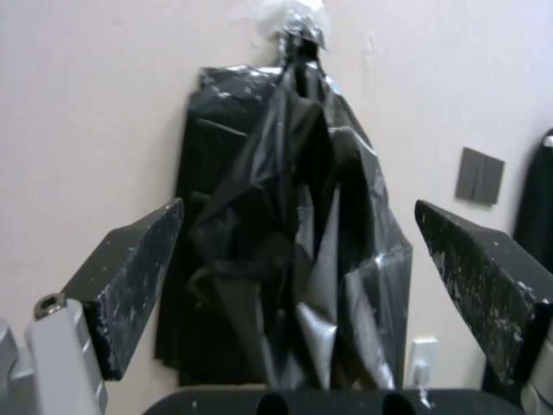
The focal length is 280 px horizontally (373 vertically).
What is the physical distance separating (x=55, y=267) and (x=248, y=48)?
1.032 feet

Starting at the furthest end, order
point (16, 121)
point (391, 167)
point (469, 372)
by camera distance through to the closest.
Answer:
point (469, 372)
point (391, 167)
point (16, 121)

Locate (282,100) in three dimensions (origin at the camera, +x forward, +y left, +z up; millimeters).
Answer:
(342, -8, 100)

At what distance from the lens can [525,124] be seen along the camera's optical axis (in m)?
0.699

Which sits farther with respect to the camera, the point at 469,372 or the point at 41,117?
the point at 469,372

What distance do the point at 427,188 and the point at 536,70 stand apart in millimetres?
395

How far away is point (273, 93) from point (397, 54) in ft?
0.893

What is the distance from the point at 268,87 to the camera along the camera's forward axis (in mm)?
350

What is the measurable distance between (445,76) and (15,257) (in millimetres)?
709

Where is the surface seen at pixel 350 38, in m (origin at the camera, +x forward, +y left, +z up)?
(0.441, -0.117, 0.203)

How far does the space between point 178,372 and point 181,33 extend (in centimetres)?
33.5

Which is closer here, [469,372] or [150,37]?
[150,37]

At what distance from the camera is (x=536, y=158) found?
29.19 inches

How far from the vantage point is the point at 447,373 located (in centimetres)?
76.0

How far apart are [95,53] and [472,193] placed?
0.754m

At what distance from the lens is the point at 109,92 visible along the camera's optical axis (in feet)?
1.056

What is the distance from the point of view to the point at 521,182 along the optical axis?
29.30 inches

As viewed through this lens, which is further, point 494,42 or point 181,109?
point 494,42

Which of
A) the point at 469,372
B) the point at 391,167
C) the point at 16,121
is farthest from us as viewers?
the point at 469,372

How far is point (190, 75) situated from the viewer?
355 mm

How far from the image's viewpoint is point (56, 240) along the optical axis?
1.071ft

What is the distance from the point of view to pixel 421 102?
534 mm

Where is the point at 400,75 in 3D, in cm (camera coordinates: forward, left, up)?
(49.8, -22.2, 18.0)
